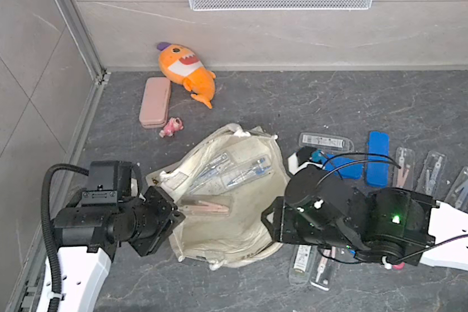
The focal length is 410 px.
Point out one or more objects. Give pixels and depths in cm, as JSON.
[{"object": "pink rectangular case", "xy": [155, 101], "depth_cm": 112.6}, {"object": "pink bear figurine", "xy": [173, 125], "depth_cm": 107.2}, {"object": "orange plush shark toy", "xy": [180, 65], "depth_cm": 112.9}]
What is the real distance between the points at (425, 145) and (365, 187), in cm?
21.8
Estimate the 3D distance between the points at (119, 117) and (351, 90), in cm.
65.9
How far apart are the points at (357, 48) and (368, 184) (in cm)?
43.1
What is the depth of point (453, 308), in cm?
81.4
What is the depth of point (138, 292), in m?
0.83
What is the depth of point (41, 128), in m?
1.00
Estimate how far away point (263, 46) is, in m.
1.21
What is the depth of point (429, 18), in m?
1.14
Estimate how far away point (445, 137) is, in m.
1.08
